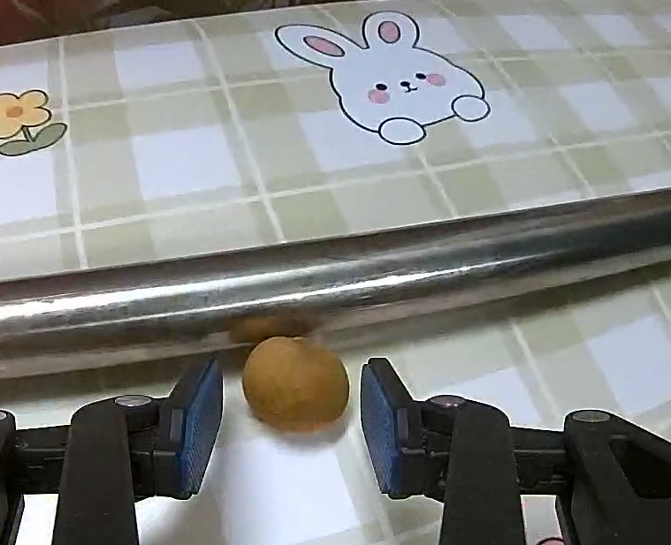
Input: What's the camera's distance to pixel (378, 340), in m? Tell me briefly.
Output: The depth of pixel (378, 340) is 0.189 m.
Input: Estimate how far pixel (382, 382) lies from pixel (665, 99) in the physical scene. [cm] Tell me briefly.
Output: Pixel (665, 99) and pixel (382, 382) sit about 25.4 cm from each other.
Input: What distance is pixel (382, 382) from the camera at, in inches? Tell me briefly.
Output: The camera sees pixel (382, 382) at a depth of 4.9 in.
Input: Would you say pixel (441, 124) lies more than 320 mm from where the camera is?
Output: no
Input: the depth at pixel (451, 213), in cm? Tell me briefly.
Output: Seen from the camera, pixel (451, 213) lies at a depth of 22.5 cm.
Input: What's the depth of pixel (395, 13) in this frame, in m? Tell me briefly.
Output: Measured from the camera, pixel (395, 13) is 0.302 m away.
